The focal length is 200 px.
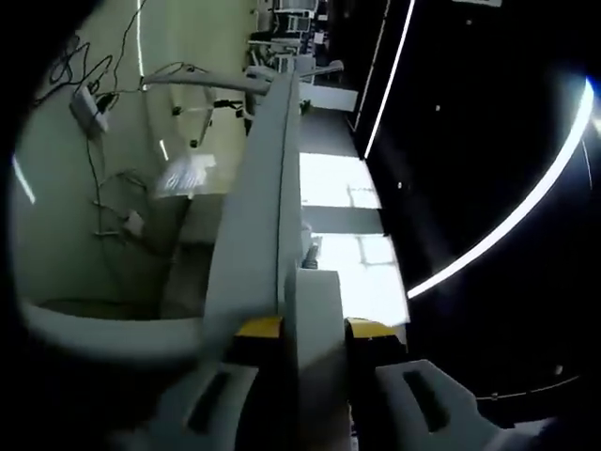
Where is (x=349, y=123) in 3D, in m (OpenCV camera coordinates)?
(1.258, -3.497, 5.933)

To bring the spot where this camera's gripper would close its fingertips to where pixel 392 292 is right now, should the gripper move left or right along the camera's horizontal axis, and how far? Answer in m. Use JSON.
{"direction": "right", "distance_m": 1.401}

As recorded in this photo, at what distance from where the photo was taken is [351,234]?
3.62 meters

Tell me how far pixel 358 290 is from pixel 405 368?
3250mm

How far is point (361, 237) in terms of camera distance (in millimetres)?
3640

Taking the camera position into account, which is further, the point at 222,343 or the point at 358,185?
the point at 358,185

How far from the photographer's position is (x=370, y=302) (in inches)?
117.81

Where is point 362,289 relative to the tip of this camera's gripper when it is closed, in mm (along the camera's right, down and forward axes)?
(823, 983, 2970)

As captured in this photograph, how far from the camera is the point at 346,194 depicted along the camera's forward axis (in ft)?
13.96

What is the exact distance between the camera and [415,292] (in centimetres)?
262.3

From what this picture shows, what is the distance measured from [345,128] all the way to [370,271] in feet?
15.57

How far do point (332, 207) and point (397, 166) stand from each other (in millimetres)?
1553

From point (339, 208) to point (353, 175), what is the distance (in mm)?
1228

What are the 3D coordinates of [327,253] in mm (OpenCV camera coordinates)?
(256, 445, 3394)

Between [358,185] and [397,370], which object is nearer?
[397,370]

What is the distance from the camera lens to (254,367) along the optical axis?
0.221 ft

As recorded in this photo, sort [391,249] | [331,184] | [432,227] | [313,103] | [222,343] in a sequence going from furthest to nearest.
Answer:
[313,103], [331,184], [391,249], [432,227], [222,343]

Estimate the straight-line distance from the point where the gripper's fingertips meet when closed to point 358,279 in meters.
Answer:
3.26

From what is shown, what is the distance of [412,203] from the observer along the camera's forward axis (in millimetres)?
3106

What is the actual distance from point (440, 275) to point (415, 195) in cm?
150.3

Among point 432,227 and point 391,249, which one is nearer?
point 432,227

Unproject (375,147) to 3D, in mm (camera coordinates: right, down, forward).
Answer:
(1543, -1954, 4424)

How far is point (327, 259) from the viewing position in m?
3.33

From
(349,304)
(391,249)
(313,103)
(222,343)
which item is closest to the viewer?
(222,343)

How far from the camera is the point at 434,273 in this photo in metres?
2.50

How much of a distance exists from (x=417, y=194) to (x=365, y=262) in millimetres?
1497

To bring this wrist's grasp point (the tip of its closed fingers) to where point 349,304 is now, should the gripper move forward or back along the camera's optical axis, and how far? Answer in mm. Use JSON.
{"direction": "forward", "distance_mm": 2825}
